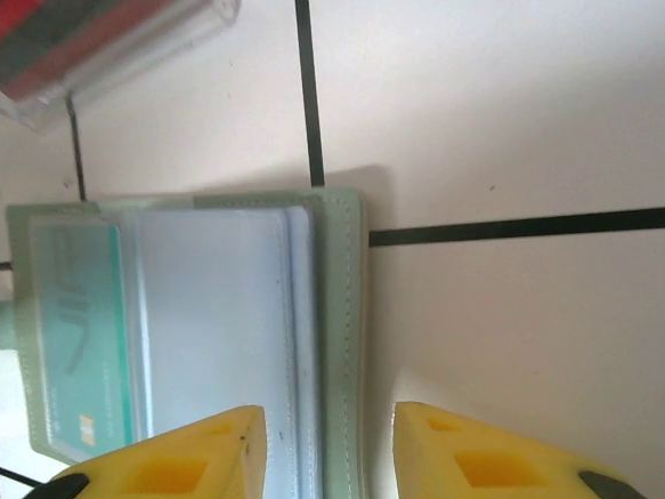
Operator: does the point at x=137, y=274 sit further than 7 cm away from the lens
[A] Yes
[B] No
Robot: A
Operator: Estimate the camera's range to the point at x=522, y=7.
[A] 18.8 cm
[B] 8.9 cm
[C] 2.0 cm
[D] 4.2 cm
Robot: B
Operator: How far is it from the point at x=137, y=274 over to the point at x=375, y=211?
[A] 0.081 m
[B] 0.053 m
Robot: A
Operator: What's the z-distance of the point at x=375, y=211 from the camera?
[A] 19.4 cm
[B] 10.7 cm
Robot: B
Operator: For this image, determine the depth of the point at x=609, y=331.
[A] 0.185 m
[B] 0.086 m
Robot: B
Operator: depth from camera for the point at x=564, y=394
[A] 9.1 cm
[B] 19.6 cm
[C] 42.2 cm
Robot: A
